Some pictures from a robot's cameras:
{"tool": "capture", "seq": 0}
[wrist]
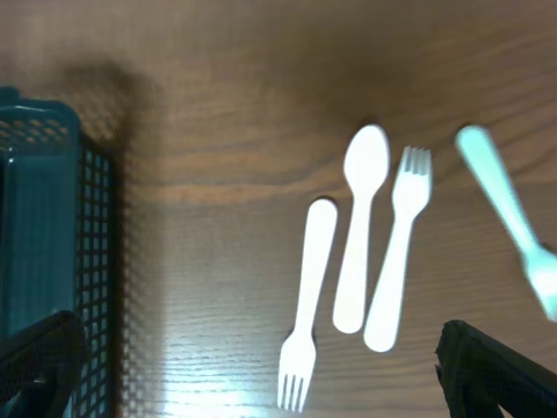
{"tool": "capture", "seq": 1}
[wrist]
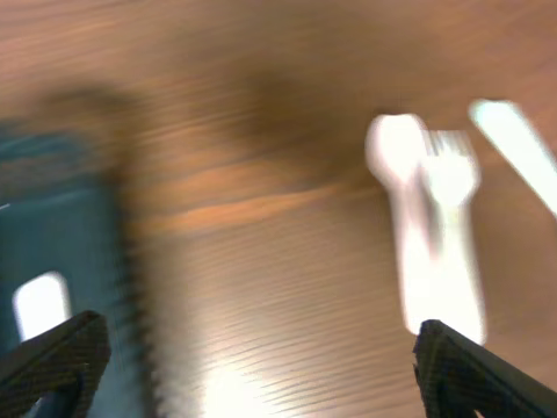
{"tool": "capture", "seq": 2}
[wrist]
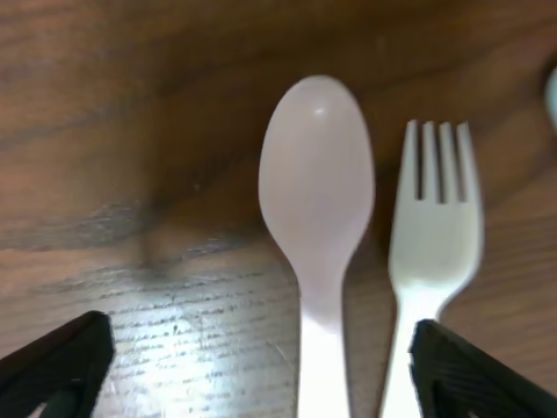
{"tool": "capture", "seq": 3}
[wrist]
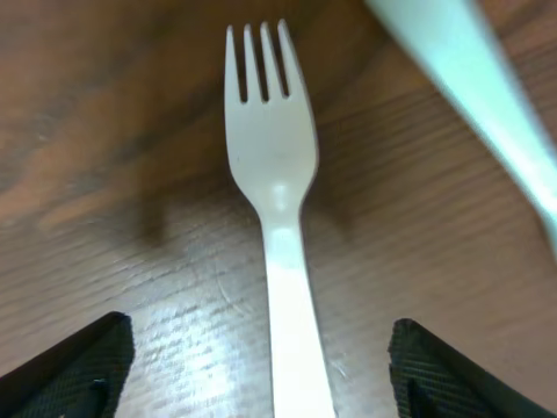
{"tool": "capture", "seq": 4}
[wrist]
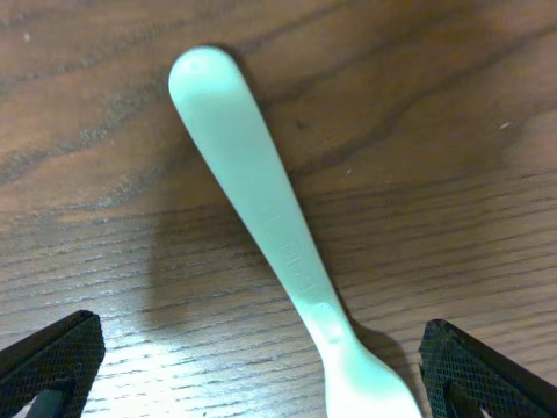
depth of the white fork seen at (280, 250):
11.9 centimeters
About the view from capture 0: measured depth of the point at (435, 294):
29.5 centimeters
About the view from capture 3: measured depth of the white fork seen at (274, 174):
11.6 centimeters
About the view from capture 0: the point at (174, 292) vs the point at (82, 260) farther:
The point at (174, 292)
